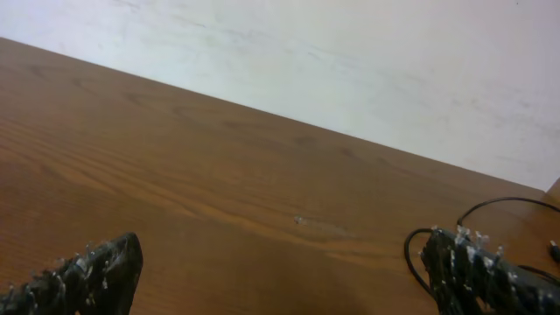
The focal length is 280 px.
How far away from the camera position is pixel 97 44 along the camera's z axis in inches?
23.52

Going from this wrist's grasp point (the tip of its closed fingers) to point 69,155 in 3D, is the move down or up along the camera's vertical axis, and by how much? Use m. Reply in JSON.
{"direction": "up", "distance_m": 0.036}

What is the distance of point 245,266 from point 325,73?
1.336 ft

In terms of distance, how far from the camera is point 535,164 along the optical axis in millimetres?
591

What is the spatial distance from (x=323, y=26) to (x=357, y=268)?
1.363 feet

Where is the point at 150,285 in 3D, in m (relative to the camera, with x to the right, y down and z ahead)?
(-0.110, 0.113, 0.246)

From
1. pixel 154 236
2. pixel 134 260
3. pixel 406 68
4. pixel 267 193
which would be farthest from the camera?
pixel 406 68

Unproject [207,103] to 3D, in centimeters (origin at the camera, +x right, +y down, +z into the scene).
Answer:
(-14.3, -10.8, 58.3)

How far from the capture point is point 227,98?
0.614 metres

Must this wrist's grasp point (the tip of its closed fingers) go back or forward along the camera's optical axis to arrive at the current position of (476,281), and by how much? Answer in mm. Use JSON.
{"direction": "back", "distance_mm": 23}

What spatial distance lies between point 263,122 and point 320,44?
0.184m

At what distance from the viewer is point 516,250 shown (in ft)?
1.372

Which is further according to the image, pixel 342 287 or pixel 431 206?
pixel 431 206

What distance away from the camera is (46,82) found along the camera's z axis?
49.9cm

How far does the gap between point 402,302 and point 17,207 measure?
15.80 inches

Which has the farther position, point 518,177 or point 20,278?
point 518,177

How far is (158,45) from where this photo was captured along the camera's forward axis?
0.580 m

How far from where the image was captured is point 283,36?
0.537 meters

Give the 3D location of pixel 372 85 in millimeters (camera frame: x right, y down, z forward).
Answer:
(187, -140, 558)

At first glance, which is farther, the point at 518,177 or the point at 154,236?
the point at 518,177

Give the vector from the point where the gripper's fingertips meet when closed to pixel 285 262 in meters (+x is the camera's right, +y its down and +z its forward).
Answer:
(0.009, 0.078, 0.206)

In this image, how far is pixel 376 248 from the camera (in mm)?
353

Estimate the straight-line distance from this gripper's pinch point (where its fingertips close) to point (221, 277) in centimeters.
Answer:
19.8

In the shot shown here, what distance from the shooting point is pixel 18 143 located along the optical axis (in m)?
0.354

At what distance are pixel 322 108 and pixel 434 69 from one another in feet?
0.724

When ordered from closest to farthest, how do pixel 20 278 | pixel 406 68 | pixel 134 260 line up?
pixel 134 260 < pixel 20 278 < pixel 406 68

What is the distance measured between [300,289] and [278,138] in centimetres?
30.2
